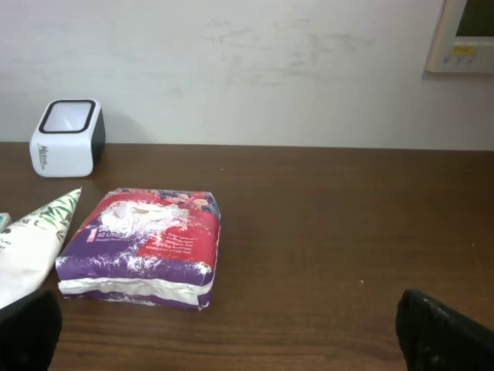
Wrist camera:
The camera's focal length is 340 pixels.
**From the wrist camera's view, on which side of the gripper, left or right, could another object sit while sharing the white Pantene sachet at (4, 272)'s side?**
left

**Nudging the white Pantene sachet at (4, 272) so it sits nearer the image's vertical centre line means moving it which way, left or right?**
right

